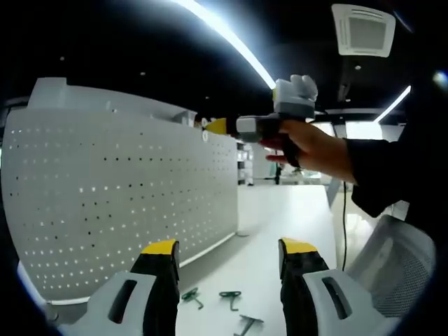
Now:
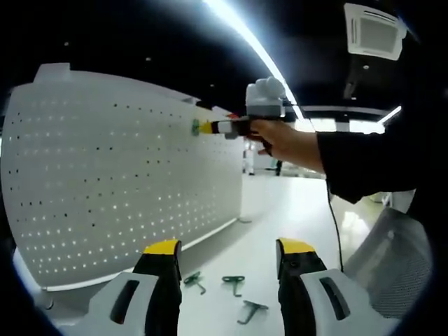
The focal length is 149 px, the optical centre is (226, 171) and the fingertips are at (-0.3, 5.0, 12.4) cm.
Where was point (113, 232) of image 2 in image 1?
[112, 251]
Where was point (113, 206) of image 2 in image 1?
[112, 227]
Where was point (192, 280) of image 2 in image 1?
[189, 296]
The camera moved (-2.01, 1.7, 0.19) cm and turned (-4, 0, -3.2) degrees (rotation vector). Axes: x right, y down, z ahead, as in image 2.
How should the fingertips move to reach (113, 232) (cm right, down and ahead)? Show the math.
In image 1: (112, 251)
Lens distortion: too large to triangulate
Depth ≈ 19.9 cm
Right of the camera ≈ -20.9 cm
Down from the camera ≈ 11.2 cm
Offset = (right, down, depth) − fingertips = (-20.9, 11.2, 19.9) − (-0.3, 5.0, 12.4) = (-20.6, 6.2, 7.5) cm
Is that point where the fingertips would close? no
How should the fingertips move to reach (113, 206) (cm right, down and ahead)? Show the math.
In image 1: (112, 227)
Lens distortion: too large to triangulate
Depth ≈ 20.4 cm
Right of the camera ≈ -20.2 cm
Down from the camera ≈ 6.2 cm
Offset = (right, down, depth) − fingertips = (-20.2, 6.2, 20.4) − (-0.3, 5.0, 12.4) = (-19.9, 1.2, 8.0) cm
Is that point where the fingertips would close? no
